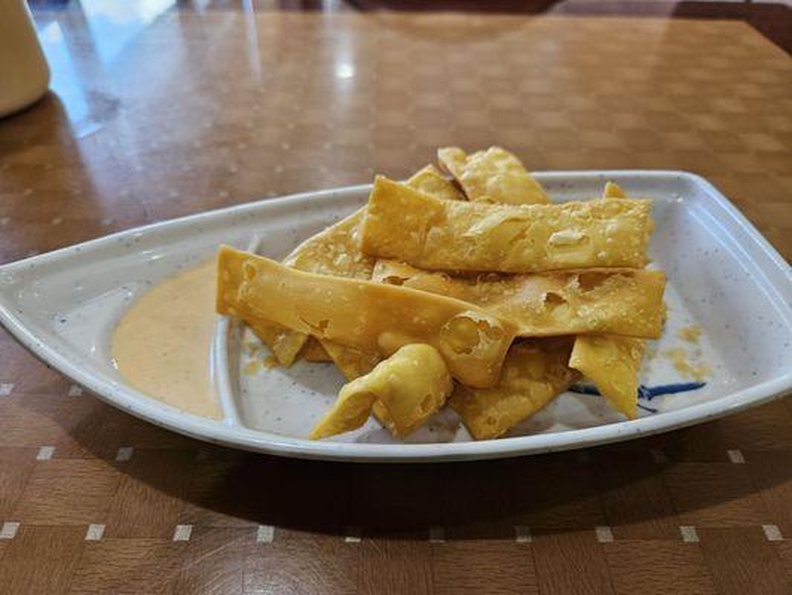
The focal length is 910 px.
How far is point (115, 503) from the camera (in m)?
0.27
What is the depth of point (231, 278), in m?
0.29
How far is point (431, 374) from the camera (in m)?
0.26
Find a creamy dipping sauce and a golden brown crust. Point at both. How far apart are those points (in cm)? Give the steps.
Creamy dipping sauce: pixel (173, 342), depth: about 29.6 cm
Golden brown crust: pixel (366, 313), depth: about 27.3 cm
Offset in the image plane: about 6.4 cm
Depth offset = 29.6 - 27.3 = 2.3 cm
Total distance = sqrt(offset in the image plane^2 + depth offset^2) = sqrt(6.4^2 + 2.3^2) = 6.8 cm
